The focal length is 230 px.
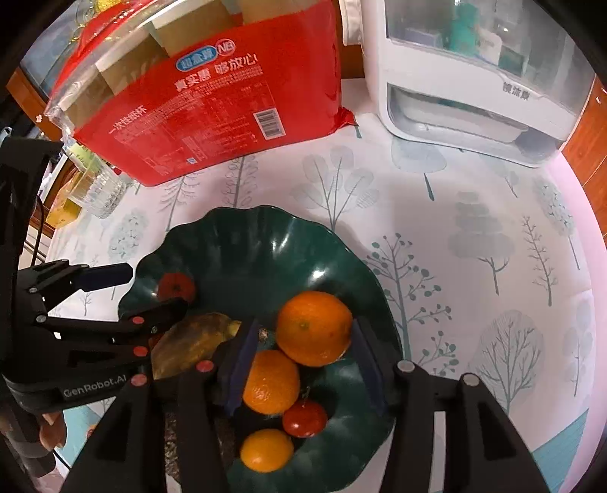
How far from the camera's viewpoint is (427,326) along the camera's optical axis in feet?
0.477

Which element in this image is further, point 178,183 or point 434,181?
point 178,183

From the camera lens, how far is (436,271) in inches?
6.22

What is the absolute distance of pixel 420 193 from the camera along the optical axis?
0.184m

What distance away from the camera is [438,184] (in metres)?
0.184

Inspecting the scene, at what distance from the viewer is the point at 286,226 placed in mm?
167

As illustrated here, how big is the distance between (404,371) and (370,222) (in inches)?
5.23

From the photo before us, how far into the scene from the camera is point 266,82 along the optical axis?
150mm

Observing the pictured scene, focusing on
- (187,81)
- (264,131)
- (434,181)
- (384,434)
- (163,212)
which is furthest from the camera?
(163,212)

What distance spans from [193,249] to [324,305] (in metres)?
0.127

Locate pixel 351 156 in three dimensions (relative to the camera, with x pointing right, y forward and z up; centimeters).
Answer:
(4.8, 21.3, 10.5)

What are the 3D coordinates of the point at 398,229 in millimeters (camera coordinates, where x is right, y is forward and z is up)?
(76, 176, 25)

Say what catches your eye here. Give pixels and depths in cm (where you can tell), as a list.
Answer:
- white appliance (474, 83)
- dark green wavy bowl (266, 247): 17.4 cm
- tablecloth (474, 247): 15.7 cm
- clear glass (101, 190)
- red fruit (304, 418): 11.5 cm
- oranges (270, 381): 11.5 cm

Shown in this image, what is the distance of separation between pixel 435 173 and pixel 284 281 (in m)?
0.175

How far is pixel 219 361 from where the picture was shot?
0.083 meters

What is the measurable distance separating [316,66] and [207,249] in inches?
7.26

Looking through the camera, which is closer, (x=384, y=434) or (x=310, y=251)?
(x=384, y=434)

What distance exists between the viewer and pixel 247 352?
3.70 inches
